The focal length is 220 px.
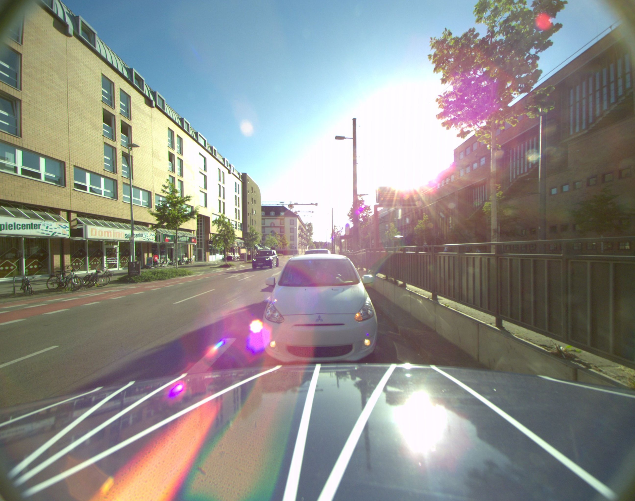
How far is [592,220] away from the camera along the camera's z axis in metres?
20.0

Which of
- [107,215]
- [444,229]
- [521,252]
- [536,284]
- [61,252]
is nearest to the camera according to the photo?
[536,284]

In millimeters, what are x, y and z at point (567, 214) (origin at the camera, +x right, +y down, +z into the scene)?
(27108, -4152, 24295)

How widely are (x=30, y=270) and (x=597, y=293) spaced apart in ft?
78.1

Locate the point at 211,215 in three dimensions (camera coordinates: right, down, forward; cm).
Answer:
(-1725, -609, 3590)

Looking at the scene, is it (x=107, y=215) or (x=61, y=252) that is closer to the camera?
(x=61, y=252)

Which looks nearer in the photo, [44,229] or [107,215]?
[44,229]

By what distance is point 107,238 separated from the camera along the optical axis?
17759 mm

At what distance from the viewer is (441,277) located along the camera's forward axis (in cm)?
366

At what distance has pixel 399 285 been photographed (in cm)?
559

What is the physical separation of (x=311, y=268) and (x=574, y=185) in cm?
3434

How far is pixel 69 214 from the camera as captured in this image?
15.8m

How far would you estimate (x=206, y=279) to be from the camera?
14928 millimetres

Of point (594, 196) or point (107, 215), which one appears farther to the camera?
point (594, 196)

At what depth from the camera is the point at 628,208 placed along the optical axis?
19.4m

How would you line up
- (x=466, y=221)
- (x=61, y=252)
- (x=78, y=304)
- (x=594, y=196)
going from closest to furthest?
(x=78, y=304)
(x=61, y=252)
(x=594, y=196)
(x=466, y=221)

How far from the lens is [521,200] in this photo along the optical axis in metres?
29.8

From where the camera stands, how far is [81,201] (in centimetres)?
1632

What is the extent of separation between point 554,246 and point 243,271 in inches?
1386

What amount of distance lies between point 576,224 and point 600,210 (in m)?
1.66

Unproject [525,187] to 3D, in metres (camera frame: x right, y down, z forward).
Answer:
(30.71, -9.64, 33.11)

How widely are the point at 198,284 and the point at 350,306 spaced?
40.5ft

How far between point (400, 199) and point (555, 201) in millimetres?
29574
